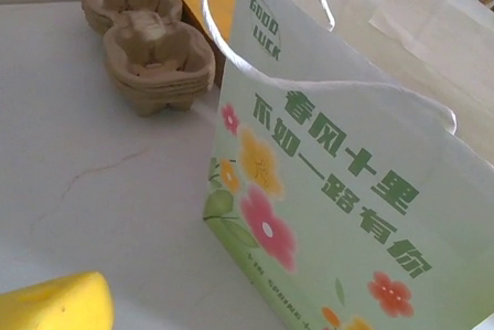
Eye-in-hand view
**Question:** Does reaching the bag seen at <382, 237> mean moving the hand left or right?
**Answer:** It's right for the bag seen at <382, 237>.

**Question:** gripper pushed 20 centimetres where it points... still short of the bag seen at <382, 237>?
**Answer:** No.

